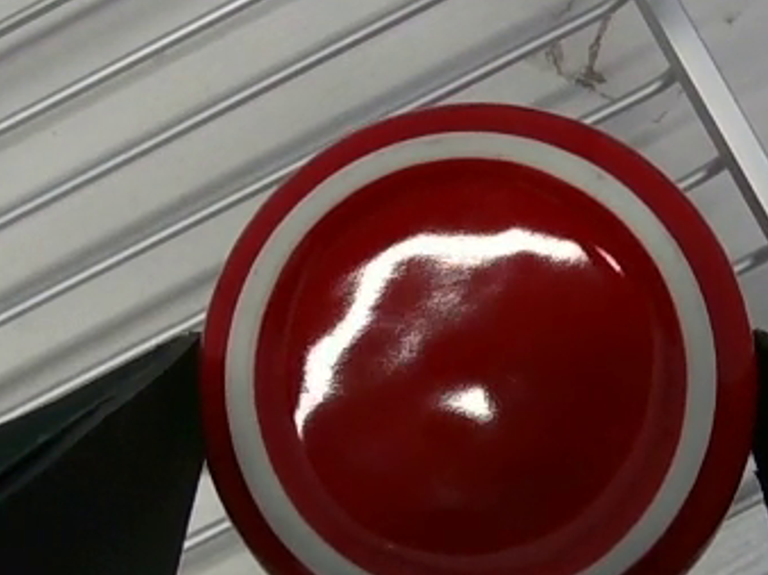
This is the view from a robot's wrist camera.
From the fingertips, the distance to the red mug near 478,351 comes to 0.023m.
